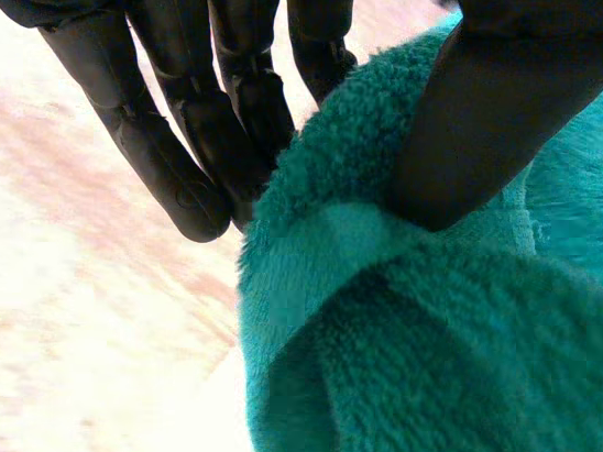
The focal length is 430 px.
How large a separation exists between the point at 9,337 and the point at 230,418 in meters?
0.298

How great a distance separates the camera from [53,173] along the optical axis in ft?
1.925

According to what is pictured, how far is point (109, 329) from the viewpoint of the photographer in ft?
1.948

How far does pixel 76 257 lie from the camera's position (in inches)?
22.98

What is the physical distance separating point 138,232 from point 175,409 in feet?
0.868

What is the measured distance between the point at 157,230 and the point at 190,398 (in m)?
0.255

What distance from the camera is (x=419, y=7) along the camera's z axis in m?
0.892

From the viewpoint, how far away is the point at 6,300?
541 mm

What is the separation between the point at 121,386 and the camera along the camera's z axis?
1.949 ft

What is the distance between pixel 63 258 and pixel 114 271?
67mm

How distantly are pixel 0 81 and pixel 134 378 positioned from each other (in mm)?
436

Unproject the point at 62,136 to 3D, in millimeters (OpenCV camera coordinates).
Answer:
(-330, -123, 600)

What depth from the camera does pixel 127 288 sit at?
609 millimetres

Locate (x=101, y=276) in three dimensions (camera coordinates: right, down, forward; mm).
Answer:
(-276, 70, 596)

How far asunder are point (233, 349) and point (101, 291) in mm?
212

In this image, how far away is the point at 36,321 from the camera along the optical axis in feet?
1.819

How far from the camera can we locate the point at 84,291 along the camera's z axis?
58.3cm

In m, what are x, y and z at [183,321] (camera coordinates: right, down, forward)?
(-0.176, 0.143, 0.640)
